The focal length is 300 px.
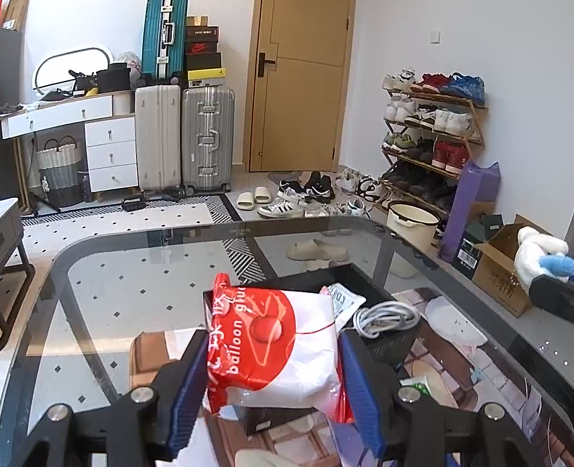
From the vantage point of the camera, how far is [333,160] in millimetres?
2865

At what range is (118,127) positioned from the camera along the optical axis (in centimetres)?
161.8

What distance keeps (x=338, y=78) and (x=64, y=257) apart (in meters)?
2.675

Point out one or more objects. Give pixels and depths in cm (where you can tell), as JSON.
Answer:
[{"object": "red-and-white balloon packet", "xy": [274, 349], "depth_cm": 10.4}, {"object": "glass table", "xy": [93, 276]}]

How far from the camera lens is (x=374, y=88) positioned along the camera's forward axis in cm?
223.9

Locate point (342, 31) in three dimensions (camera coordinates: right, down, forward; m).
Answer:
(0.518, -1.854, 2.272)

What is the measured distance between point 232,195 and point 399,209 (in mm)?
1177

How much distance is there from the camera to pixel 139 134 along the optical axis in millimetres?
1674

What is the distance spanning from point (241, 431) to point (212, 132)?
73.82 inches

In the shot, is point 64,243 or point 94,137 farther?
point 94,137

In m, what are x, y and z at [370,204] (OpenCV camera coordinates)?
(0.580, -0.210, 2.045)

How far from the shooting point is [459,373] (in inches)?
11.15

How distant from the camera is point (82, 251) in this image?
0.454 metres

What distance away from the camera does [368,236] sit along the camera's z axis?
646 mm

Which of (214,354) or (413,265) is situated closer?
(214,354)

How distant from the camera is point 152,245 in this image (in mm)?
501

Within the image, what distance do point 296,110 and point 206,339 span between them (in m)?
2.653

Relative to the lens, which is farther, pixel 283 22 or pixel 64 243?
pixel 283 22
